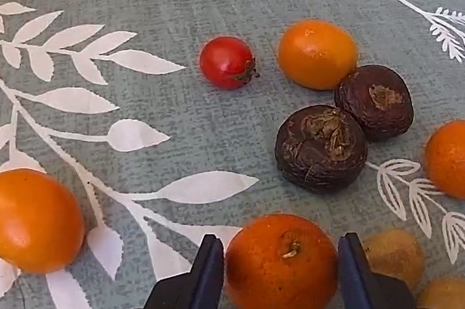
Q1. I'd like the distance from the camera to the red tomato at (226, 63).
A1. 7.6 in

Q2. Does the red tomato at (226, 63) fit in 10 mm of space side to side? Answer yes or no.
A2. No

